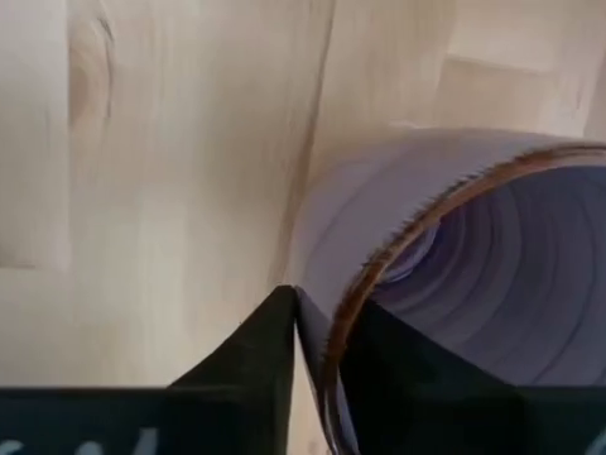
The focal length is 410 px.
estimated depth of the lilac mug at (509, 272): 0.14 metres.
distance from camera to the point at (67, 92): 0.15 metres.
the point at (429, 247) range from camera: 0.17 metres.
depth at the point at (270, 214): 0.17 metres.
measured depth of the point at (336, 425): 0.08 metres.
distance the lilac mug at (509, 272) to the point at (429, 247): 0.04 metres.
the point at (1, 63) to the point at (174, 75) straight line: 0.06 metres.
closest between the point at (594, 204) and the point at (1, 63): The point at (594, 204).
